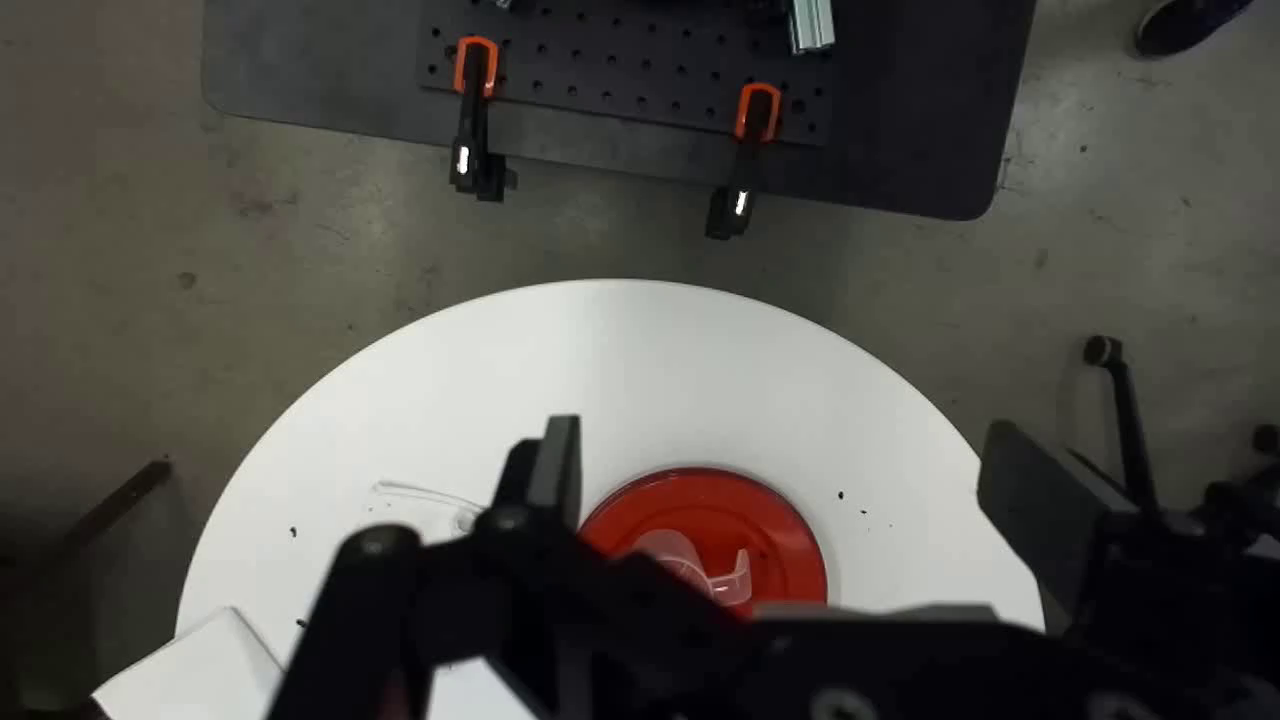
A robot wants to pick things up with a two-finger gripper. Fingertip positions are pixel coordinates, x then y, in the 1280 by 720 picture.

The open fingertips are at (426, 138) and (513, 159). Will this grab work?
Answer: Yes

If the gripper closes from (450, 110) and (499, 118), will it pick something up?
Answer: Yes

